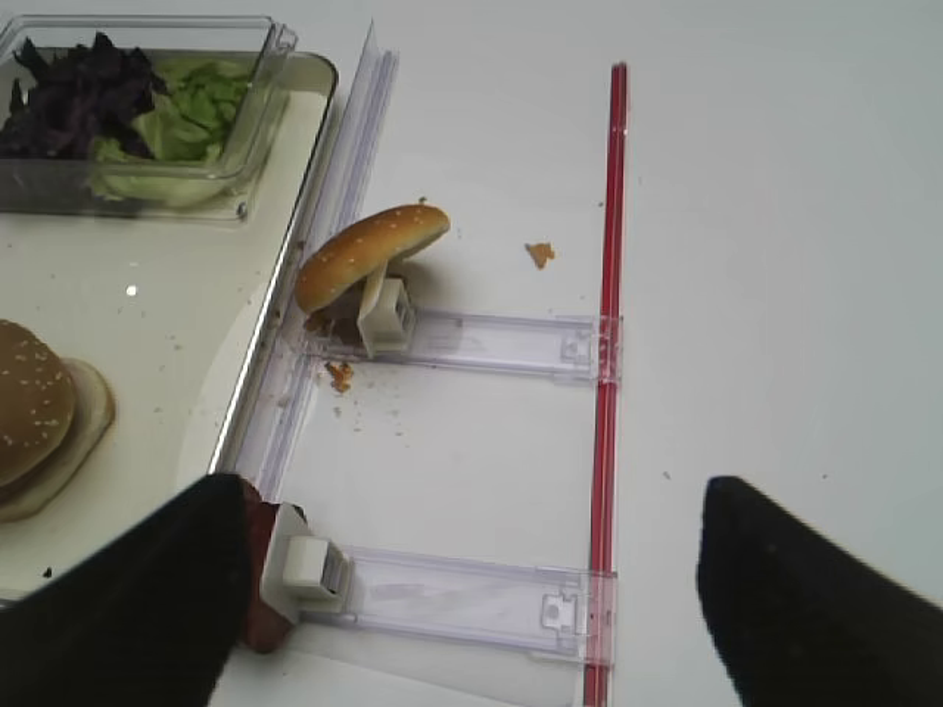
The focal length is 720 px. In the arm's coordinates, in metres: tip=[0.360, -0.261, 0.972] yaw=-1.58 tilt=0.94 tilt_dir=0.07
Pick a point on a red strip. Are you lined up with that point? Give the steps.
Red strip: at (610, 310)
Where the gripper would land, going straight down: (530, 685)
Offset right in the picture ≈ 0.052 m
Offset up in the picture ≈ 0.186 m
Picture right, in the arm's axes = (cos(yaw), sin(yaw)) = (cos(-1.58), sin(-1.58)) = (-0.009, -1.000)
Picture up, in the arm's axes = (-sin(yaw), cos(yaw)) = (1.000, -0.009)
Move = offset right × picture right + offset up × picture up = 0.052 × (-0.009, -1.000) + 0.186 × (1.000, -0.009) = (0.186, -0.054) m
Target = tip + move = (0.360, -0.261) + (0.186, -0.054) = (0.546, -0.315) m
Distance to move = √(0.186² + (-0.054)²) = 0.194 m
Lined up (within 0.02 m)? 0.194 ≥ 0.02, so no
